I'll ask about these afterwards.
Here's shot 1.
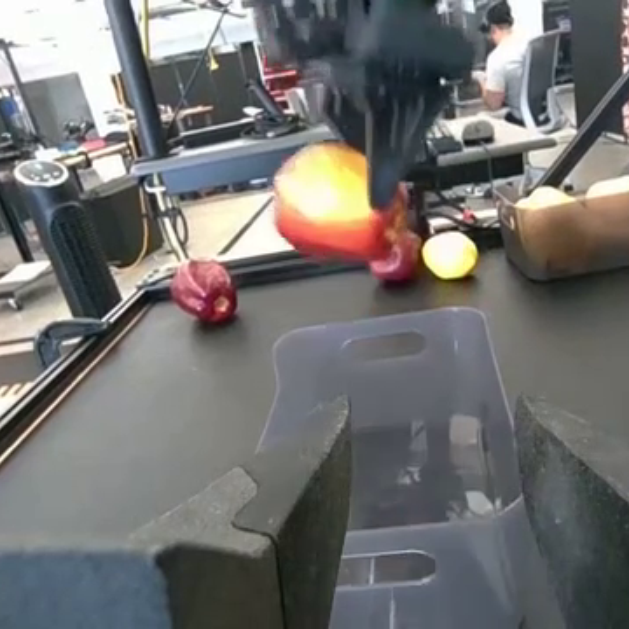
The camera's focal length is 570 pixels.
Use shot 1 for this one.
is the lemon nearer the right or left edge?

Right.

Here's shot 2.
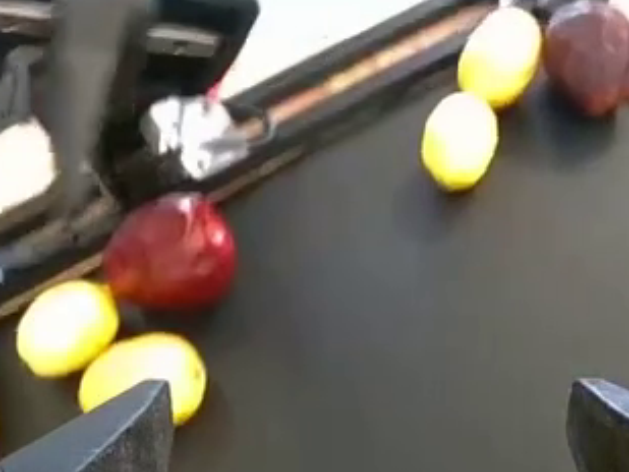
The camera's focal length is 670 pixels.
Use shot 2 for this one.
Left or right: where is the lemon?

Left.

